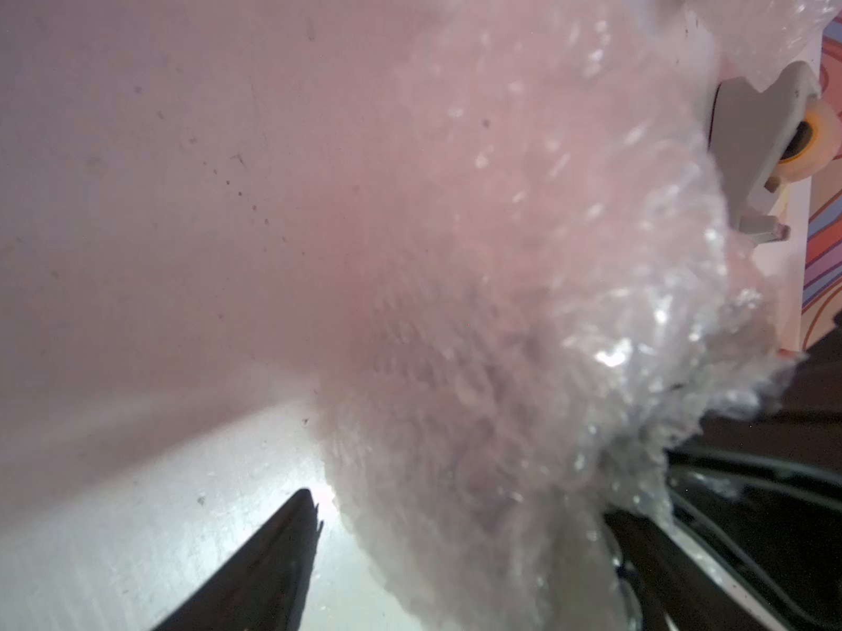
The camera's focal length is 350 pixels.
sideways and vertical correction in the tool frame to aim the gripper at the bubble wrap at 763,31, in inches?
Go 6.3 in to the right and 5.0 in up.
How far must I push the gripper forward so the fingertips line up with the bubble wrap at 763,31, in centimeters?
16.0 cm along the approach axis.
